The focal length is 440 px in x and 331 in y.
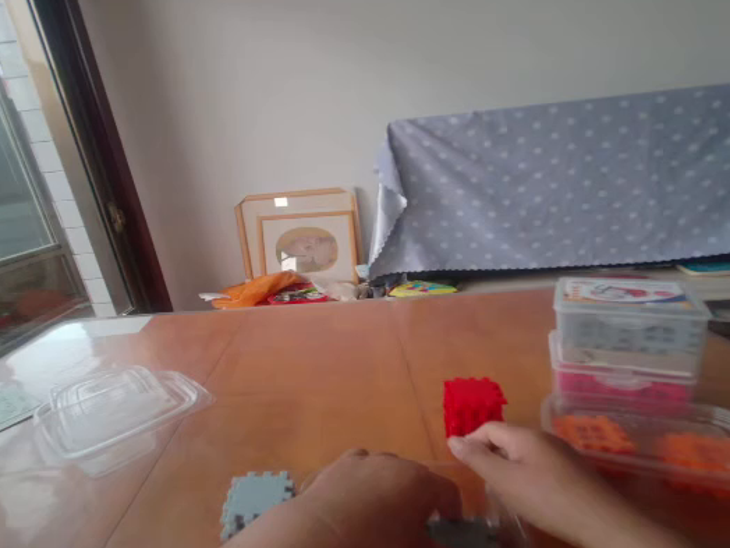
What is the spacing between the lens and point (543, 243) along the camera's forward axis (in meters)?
1.619

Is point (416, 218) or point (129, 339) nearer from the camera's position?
point (129, 339)

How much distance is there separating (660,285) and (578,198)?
1.164 m

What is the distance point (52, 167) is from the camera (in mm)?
1424

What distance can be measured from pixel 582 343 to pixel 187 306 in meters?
1.888

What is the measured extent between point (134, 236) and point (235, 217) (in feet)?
1.368

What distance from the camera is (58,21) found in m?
1.149

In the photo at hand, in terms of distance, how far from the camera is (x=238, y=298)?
160.2 centimetres

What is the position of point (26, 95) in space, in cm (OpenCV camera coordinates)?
(-121.0, -84.8, 139.1)

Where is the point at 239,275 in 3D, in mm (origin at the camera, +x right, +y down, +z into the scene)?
(-562, 3, 1905)

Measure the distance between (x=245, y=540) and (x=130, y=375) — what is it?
1.367 feet

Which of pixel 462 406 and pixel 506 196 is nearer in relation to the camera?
pixel 462 406

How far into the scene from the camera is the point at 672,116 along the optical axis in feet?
4.683

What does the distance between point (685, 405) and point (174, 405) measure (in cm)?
53.3

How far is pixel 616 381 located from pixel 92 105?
162.9cm

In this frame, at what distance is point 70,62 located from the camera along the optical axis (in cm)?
120.8

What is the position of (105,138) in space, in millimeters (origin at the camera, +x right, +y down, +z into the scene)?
(-869, -601, 1346)

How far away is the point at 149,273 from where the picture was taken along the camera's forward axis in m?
1.632

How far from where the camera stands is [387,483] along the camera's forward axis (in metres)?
0.316

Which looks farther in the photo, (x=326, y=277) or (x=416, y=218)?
(x=326, y=277)

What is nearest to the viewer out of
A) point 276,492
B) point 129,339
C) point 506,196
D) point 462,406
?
point 276,492

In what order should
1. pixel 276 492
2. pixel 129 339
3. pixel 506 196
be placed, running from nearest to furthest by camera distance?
pixel 276 492, pixel 129 339, pixel 506 196

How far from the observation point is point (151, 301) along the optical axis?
1.684 metres
